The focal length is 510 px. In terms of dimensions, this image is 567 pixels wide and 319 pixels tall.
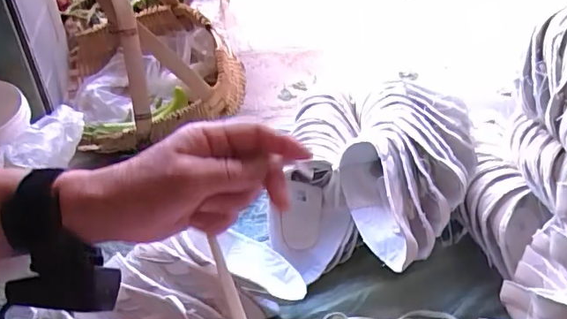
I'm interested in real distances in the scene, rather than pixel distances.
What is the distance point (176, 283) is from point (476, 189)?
565 millimetres

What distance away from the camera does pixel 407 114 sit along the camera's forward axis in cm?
94.6

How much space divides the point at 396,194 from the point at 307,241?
23.1 cm

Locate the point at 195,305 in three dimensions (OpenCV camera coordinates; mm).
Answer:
(-132, 218, 756)

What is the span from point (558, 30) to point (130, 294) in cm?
75.4

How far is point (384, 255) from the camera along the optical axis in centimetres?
84.7

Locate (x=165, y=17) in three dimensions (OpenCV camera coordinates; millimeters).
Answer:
(-283, -340, 1242)

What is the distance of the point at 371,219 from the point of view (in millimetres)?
895

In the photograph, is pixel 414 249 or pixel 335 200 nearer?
pixel 414 249

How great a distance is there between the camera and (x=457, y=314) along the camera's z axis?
0.867 metres

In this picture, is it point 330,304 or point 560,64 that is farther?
point 330,304

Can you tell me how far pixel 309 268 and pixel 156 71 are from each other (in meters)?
0.614

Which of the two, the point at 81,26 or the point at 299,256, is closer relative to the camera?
the point at 299,256

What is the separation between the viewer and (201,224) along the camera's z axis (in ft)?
1.156

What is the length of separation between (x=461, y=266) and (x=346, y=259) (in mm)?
210

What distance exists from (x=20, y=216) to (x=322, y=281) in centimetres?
68.7

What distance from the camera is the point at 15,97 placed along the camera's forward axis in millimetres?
981

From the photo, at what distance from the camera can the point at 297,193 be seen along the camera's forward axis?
0.977m

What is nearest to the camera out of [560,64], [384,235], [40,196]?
[40,196]

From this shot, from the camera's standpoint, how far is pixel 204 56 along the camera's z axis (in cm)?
125.1

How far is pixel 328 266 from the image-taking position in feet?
3.031

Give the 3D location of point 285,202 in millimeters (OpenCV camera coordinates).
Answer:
(1, 30, 349)

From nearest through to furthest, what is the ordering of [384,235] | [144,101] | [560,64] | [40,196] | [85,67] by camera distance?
[40,196], [560,64], [384,235], [144,101], [85,67]
